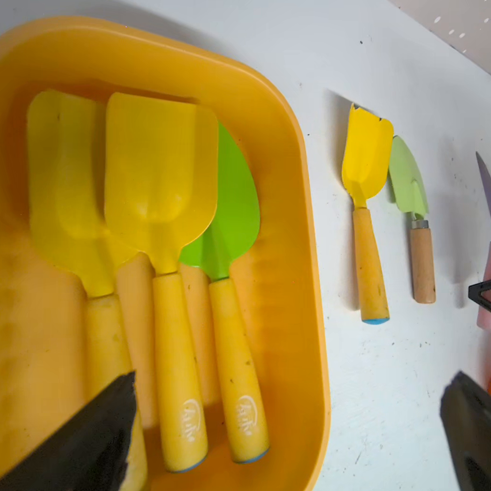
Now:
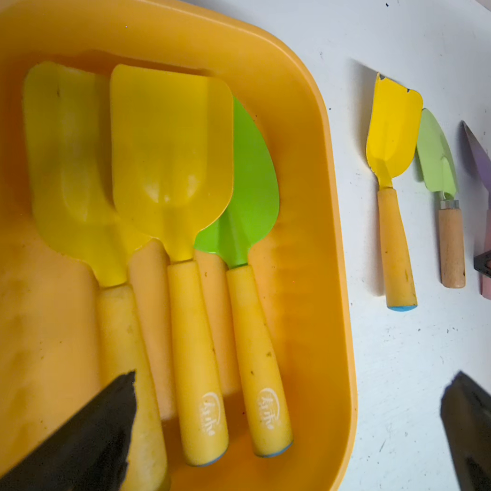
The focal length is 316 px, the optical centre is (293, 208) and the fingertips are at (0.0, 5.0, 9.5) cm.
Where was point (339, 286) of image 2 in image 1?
[314, 298]
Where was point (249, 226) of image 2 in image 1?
[231, 241]
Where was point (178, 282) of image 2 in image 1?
[163, 293]
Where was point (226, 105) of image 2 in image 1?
[212, 130]
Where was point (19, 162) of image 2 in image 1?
[18, 180]
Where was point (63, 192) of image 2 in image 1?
[58, 208]
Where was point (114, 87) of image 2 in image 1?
[110, 113]
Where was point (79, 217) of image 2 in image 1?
[72, 231]
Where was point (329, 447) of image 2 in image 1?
[304, 453]
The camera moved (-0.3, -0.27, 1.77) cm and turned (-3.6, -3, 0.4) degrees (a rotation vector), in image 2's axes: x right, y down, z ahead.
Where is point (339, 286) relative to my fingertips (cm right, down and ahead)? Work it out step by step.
Match in image 1: (314, 298)
Lens distortion: small
With the camera's turn undone = (314, 298) rotated by (3.6, 3, -0.4) degrees = (331, 277)
Disparity in y = 277 − 286 = -9 px, too small to triangulate
Depth ≈ 18.2 cm
Right of the camera ≈ 2.7 cm
Down from the camera ≈ 4.2 cm
Offset = (right, down, depth) − fingertips = (2.7, 4.2, 18.2) − (0.0, 5.0, 9.5) = (2.7, -0.8, 8.7) cm
Between the fingers? no
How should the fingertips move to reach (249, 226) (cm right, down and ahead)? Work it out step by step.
Match in image 1: (231, 241)
Lens distortion: small
With the camera's turn undone = (231, 241) rotated by (3.6, 3, -0.4) degrees = (248, 221)
Disparity in y = 221 − 226 = -5 px, too small to triangulate
Depth ≈ 21.3 cm
Right of the camera = (x − centre x) × depth ÷ focal length = (249 − 293) × 21.3 ÷ 316 = -3.0 cm
Down from the camera = (y − centre y) × depth ÷ focal length = (226 − 208) × 21.3 ÷ 316 = 1.2 cm
Offset = (right, down, depth) − fingertips = (-3.0, 1.2, 21.3) − (0.0, 5.0, 9.5) = (-3.0, -3.8, 11.8) cm
Between the fingers? no
